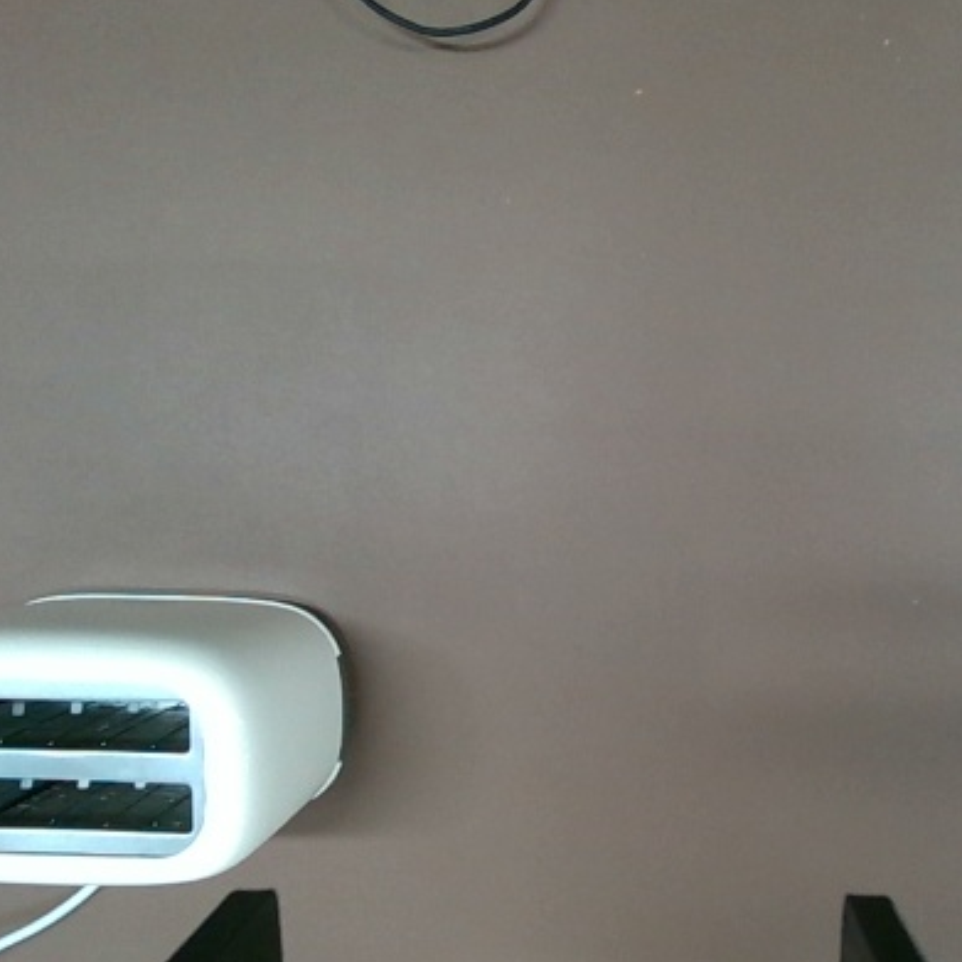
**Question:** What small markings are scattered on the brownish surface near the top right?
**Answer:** Tiny pale specks

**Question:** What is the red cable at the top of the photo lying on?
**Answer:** The cable at the top is black or very dark, not red, and it lies on a brownish-grey surface.

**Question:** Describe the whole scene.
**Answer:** A white toaster sits at the lower left of a mostly empty, plain brownish-grey surface, partly cut off by the edge of the photo. A dark cable curves into view at the top, and two black gripper fingers show at the bottom edge.

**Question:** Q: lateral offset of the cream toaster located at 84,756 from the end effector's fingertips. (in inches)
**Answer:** Something like 10.7 inches left.

